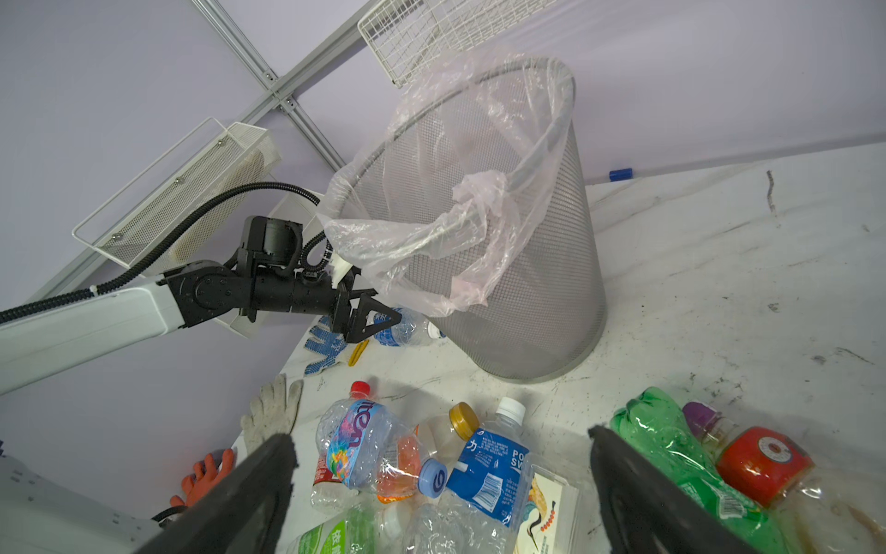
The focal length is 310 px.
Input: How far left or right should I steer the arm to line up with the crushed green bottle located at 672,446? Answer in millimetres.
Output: In the left-right direction, the crushed green bottle located at 672,446 is displaced from the claw by 191 millimeters to the right.
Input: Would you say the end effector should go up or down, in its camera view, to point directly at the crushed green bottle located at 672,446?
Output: Judging by the wrist camera, the tool tip reaches alignment with the crushed green bottle located at 672,446 by moving down.
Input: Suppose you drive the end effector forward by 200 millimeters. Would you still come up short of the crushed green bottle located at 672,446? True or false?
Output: False
